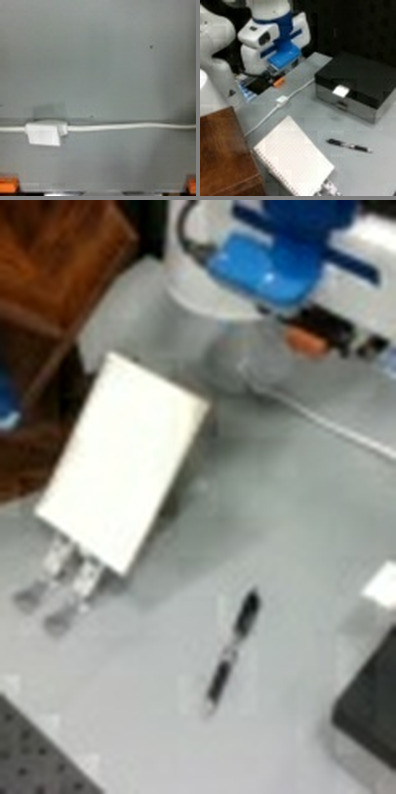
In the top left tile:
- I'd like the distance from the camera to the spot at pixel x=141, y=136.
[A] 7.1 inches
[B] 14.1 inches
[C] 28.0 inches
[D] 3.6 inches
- B
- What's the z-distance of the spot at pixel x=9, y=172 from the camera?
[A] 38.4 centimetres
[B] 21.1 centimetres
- A
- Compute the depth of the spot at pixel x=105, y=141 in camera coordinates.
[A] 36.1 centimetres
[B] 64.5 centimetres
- A
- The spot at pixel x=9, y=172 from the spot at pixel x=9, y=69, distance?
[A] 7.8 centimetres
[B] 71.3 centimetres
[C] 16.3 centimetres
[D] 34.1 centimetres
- C
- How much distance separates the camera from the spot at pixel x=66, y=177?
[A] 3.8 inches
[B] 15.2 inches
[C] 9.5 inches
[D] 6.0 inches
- B
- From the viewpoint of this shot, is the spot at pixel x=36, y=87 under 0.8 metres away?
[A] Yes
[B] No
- A
